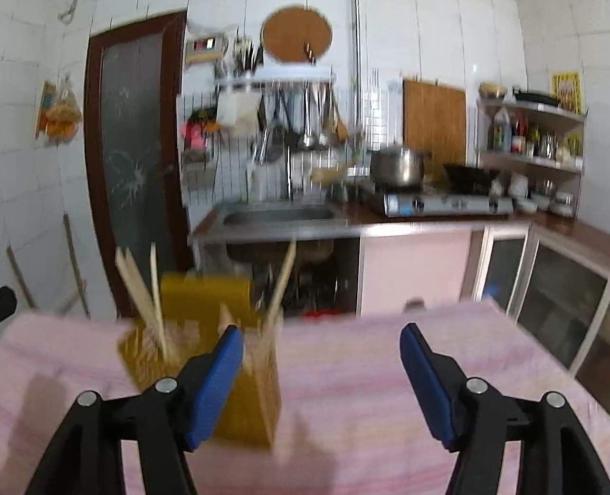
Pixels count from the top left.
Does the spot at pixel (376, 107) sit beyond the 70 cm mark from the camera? yes
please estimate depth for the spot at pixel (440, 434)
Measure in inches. 2.5 in
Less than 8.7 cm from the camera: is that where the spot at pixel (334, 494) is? no
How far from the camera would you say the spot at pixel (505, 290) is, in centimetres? 127.5 cm
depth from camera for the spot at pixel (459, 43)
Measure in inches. 52.0 in
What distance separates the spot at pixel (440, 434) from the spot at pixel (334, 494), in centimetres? 23.7 cm
